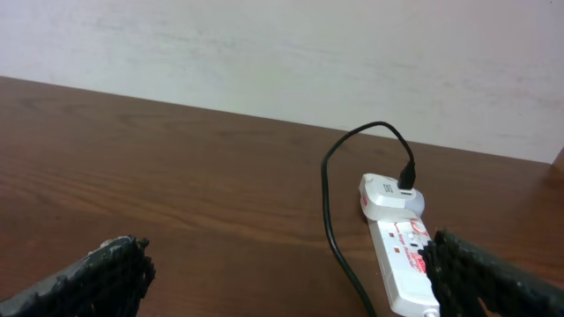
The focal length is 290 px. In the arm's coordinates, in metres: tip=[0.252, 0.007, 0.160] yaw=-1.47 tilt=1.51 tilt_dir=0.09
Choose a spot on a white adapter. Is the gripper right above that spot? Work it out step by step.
White adapter: pixel (392, 205)
Going straight down, the gripper lands: below the picture
Offset right in the picture ≈ 0.141 m
Offset up in the picture ≈ 0.196 m
Picture right, in the arm's axes = (cos(yaw), sin(yaw)) = (cos(-1.47), sin(-1.47)) = (0.101, -0.995)
Picture up, in the arm's axes = (-sin(yaw), cos(yaw)) = (0.995, 0.101)
Move = offset right × picture right + offset up × picture up = 0.141 × (0.101, -0.995) + 0.196 × (0.995, 0.101) = (0.209, -0.120) m
Target = tip + move = (0.252, 0.007) + (0.209, -0.120) = (0.461, -0.113) m
Length of the move = √(0.209² + (-0.120)²) = 0.241 m
Lined up (within 0.02 m)? 0.241 ≥ 0.02, so no
